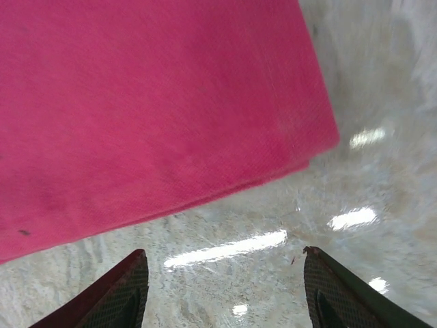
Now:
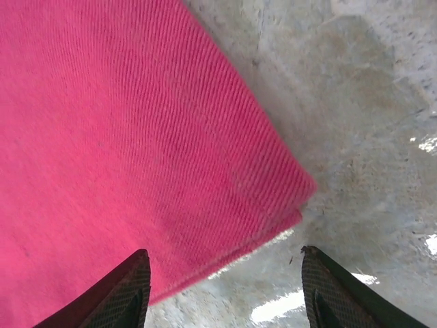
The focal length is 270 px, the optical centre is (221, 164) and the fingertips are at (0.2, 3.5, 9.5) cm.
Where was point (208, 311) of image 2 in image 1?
[195, 233]
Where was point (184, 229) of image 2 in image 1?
[209, 157]
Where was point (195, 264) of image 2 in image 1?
[210, 188]
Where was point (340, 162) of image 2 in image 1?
[351, 128]
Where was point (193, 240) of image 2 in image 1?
[215, 168]
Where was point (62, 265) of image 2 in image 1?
[49, 173]
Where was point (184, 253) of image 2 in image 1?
[202, 178]
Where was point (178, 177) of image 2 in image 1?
[219, 110]
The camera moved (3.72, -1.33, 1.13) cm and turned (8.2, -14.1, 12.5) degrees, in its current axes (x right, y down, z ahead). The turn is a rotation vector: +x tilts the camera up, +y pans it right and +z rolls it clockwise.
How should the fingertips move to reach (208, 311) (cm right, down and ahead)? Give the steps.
Same point in image 1: (195, 233)
Lens distortion: small
Corrected for the turn = (195, 233) rotated by (-8.2, 14.1, -12.5) degrees = (283, 274)
Disparity in x = 283 - 208 = 75 px
Pixels from centre = 283 - 221 = 62 px
Depth = (focal length · move right - pixels from centre · move ahead) / disparity = (270 · 3.72 - 62 · 1.13) / 75 = (1004.4 - 70.06) / 75 = 934.34 / 75 = 12.5 cm
Right of the camera = (x - centre x) · depth / focal length = (208 - 221) · 12.5 / 270 = -0.6 cm
Down from the camera = (y - centre y) · depth / focal length = (311 - 164) · 12.5 / 270 = 6.8 cm
From the fingertips = (right, down, depth) - fingertips = (-0.6, 6.8, 12.5) - (0.2, 3.5, 9.5) = (-0.8, 3.3, 3.0) cm
Between the fingers? no
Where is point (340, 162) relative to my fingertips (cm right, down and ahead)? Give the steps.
Same point in image 1: (351, 128)
Lens distortion: small
Corrected for the turn = (351, 128) rotated by (-8.2, 14.1, -12.5) degrees = (433, 125)
Disparity in x = 433 - 340 = 93 px
Pixels from centre = 433 - 221 = 212 px
Depth = (focal length · move right - pixels from centre · move ahead) / disparity = (270 · 3.72 - 212 · 1.13) / 93 = (1004.4 - 239.56) / 93 = 764.84 / 93 = 8.2 cm
Right of the camera = (x - centre x) · depth / focal length = (340 - 221) · 8.2 / 270 = 3.6 cm
Down from the camera = (y - centre y) · depth / focal length = (162 - 164) · 8.2 / 270 = -0.1 cm
From the fingertips = (right, down, depth) - fingertips = (3.6, -0.1, 8.2) - (0.2, 3.5, 9.5) = (3.4, -3.6, -1.3) cm
Between the fingers? no
